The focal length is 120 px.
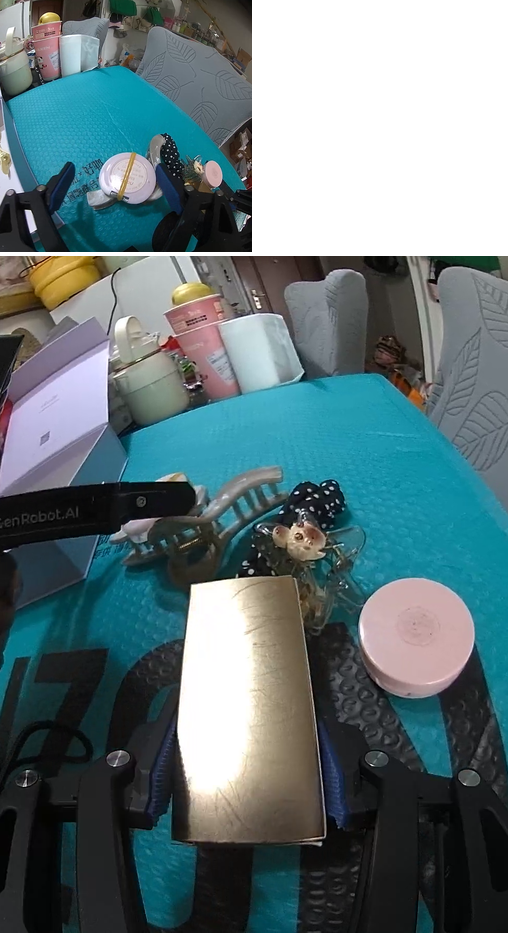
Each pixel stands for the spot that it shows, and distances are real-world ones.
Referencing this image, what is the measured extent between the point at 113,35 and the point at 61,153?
2.034 m

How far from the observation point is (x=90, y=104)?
223 millimetres

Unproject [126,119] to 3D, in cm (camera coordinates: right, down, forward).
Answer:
(0.1, -1.2, 21.6)

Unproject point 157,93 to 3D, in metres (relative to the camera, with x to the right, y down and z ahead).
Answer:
(0.083, -0.085, 0.296)

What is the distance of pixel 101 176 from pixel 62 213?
0.245 feet

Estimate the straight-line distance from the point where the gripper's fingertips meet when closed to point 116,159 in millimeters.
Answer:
16

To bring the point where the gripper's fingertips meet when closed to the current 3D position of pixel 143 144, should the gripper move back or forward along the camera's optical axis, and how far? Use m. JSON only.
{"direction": "forward", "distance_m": 0.061}

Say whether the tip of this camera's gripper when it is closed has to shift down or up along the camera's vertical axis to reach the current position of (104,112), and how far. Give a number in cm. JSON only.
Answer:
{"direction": "up", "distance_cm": 6.6}

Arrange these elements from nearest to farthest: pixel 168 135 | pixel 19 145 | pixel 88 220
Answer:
1. pixel 88 220
2. pixel 19 145
3. pixel 168 135

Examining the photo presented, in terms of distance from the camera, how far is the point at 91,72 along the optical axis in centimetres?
29.8

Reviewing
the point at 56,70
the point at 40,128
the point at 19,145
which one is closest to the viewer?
the point at 19,145

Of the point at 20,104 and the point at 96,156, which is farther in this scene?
the point at 20,104

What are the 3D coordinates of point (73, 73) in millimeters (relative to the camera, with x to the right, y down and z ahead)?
(-144, -150, 290)

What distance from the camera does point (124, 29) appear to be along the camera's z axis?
1444mm

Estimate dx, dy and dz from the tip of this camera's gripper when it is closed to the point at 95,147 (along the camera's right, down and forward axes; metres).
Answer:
(-0.031, -0.008, 0.039)

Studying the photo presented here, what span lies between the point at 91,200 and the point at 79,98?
19.3cm

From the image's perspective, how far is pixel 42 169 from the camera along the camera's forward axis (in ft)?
0.411

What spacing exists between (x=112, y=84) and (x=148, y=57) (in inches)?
8.56

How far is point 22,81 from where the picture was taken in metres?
0.207

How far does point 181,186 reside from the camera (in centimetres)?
7.3

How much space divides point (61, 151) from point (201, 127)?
35.0cm

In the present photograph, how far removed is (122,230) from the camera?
0.100 metres

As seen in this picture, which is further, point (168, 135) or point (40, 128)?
point (168, 135)

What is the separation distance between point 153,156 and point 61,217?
136 mm

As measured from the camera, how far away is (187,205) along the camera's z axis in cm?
5.4

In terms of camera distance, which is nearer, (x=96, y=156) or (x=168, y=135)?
(x=96, y=156)

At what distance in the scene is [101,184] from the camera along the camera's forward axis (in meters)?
0.099
